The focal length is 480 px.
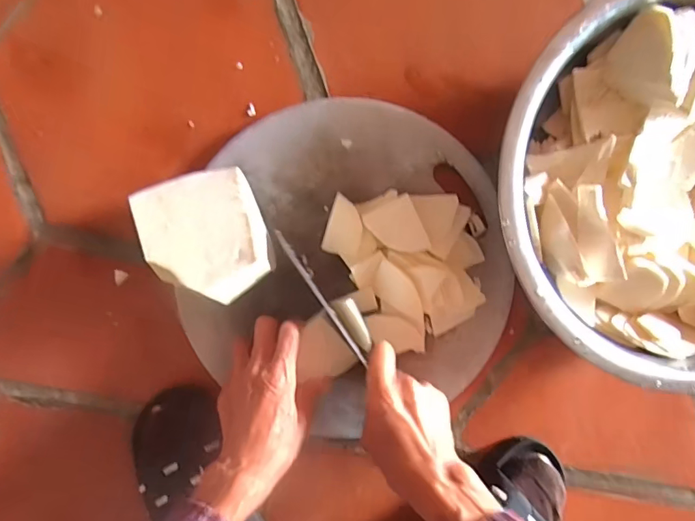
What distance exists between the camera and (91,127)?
434 millimetres

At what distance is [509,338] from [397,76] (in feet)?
0.884

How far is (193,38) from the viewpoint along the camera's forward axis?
43.6 centimetres

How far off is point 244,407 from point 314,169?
21.2cm

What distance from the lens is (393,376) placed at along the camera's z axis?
0.384m

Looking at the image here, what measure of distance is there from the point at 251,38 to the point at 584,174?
0.314 meters

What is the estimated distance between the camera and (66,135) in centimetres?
43.1

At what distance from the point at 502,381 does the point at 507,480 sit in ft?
0.293

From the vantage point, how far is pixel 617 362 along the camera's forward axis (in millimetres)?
384

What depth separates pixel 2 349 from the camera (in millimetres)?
449

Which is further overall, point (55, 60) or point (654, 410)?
point (654, 410)

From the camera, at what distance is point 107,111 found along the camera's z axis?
435 millimetres

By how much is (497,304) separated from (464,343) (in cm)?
4.9

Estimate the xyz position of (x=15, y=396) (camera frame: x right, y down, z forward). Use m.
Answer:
(-0.306, 0.125, 0.454)

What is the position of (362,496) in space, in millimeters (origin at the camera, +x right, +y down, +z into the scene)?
(15, 234, 476)

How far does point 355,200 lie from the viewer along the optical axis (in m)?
0.444

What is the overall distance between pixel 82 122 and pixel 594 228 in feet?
1.463

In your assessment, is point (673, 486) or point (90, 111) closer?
point (90, 111)

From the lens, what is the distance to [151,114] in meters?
0.438

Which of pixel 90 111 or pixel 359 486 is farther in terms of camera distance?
pixel 359 486

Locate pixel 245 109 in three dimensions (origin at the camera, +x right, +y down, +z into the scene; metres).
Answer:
(-0.093, -0.139, 0.444)
